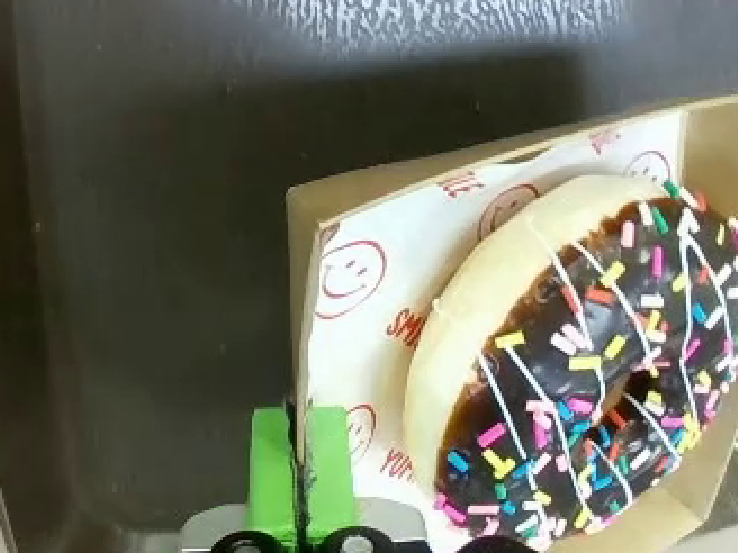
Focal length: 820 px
Pixel 235,52 is how far from the camera?
(1) 0.099 m
(2) 0.210 m
(3) 0.443 m
2
For pixel 354,230 and pixel 649,399, whose distance to the camera is larger?
(1) pixel 649,399
(2) pixel 354,230
1
Less than 0.32 m from the camera: is that where the dark purple sprinkled donut @ 595,390 is?
(1) No
(2) Yes
2
What distance separates the dark purple sprinkled donut @ 595,390 from pixel 354,230?
(1) 0.064 m
(2) 0.040 m
(3) 0.102 m
1
Is pixel 419,34 more distant from the camera than 0.44 m?
(1) No
(2) Yes
1
